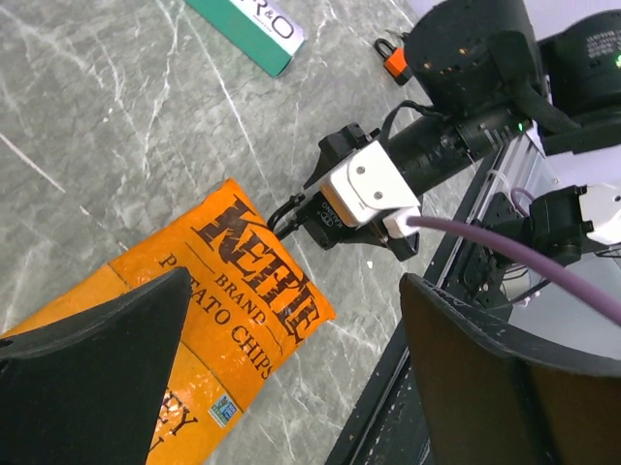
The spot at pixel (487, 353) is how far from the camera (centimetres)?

From the look of it, the spot at pixel (487, 353) is 7.5 centimetres from the camera.

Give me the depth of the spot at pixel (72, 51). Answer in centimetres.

The depth of the spot at pixel (72, 51) is 32.7 centimetres.

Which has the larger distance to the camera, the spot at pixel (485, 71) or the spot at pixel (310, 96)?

As for the spot at pixel (485, 71) and the spot at pixel (310, 96), the farther away is the spot at pixel (310, 96).

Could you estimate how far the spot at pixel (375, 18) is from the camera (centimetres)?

The spot at pixel (375, 18) has a depth from the camera of 56.7 centimetres.

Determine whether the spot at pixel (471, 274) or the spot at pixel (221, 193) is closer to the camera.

For the spot at pixel (471, 274) versus the spot at pixel (221, 193), closer to the camera is the spot at pixel (221, 193).

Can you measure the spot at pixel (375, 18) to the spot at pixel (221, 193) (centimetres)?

The spot at pixel (375, 18) and the spot at pixel (221, 193) are 40.5 centimetres apart.

